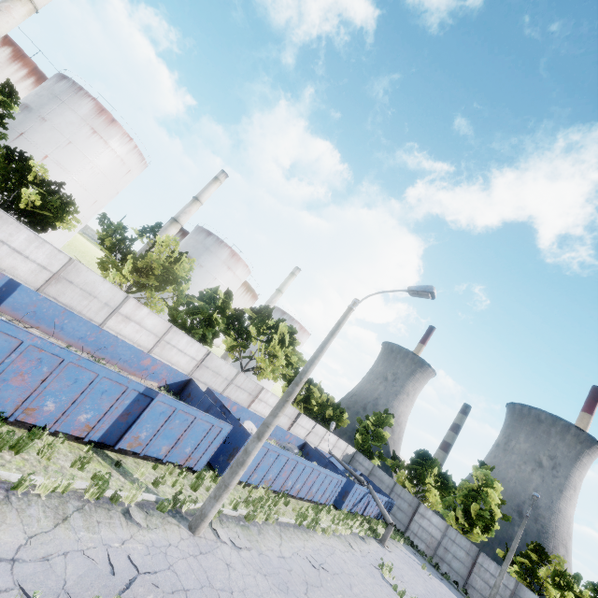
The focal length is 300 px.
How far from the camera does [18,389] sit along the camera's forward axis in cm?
748

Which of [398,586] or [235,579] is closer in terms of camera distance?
[235,579]

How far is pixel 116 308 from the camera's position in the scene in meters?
14.8

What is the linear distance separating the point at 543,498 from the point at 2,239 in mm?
116340

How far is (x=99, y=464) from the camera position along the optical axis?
871 centimetres

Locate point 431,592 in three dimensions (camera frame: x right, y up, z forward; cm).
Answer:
(877, -1949, 1983)

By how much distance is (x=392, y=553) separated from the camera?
866 inches

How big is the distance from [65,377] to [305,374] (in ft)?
22.5

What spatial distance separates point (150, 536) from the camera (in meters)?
7.62

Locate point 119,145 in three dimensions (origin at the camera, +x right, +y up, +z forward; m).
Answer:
(-22.35, 19.10, 37.16)

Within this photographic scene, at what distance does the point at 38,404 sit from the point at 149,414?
3.01 metres

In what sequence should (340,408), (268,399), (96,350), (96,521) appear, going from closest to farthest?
(96,521) < (96,350) < (268,399) < (340,408)

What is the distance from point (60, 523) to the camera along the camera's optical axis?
6.25m

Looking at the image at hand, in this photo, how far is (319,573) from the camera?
11.9 metres

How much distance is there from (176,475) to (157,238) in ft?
41.8

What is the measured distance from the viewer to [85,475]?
7969 mm

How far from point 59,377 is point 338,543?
16392 mm

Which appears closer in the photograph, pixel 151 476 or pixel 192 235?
pixel 151 476

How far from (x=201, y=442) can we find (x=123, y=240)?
1261 centimetres

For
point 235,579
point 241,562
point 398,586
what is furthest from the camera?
point 398,586

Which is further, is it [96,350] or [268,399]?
[268,399]

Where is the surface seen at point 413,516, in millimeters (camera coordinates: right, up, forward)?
(11807, -22410, 30844)

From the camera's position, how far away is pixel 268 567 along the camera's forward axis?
32.5ft
